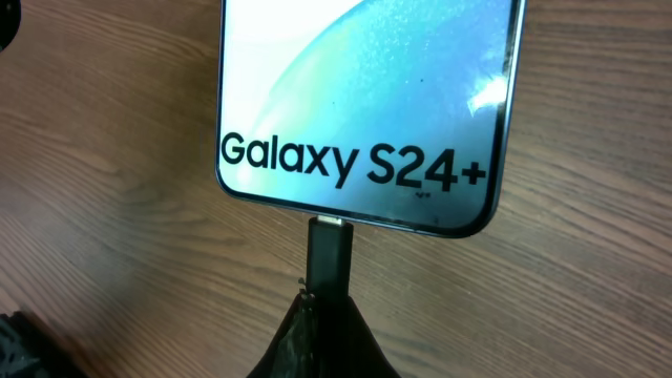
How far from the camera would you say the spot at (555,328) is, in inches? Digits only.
8.8
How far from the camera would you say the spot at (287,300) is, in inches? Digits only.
11.4
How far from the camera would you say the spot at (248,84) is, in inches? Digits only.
3.2
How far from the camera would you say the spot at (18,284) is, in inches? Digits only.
16.1
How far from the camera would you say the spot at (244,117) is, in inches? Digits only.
3.3
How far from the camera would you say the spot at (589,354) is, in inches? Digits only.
8.5
